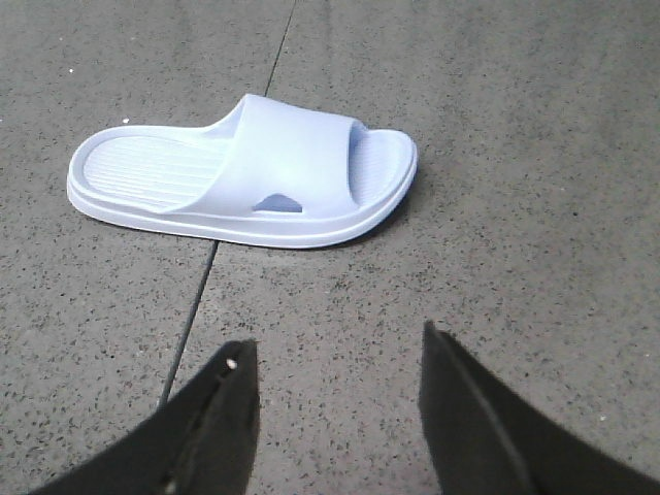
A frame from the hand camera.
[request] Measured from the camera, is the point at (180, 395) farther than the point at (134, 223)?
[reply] no
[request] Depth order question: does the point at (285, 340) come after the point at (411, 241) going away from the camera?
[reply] no
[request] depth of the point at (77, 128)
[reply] ~42.7 cm
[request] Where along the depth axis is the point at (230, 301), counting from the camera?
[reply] ~30.4 cm
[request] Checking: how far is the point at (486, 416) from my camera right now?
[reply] ~7.8 cm
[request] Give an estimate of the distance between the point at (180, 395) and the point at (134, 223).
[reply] ~27.2 cm
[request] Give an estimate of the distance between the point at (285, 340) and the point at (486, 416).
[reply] ~21.5 cm
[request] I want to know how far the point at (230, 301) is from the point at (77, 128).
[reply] ~23.3 cm
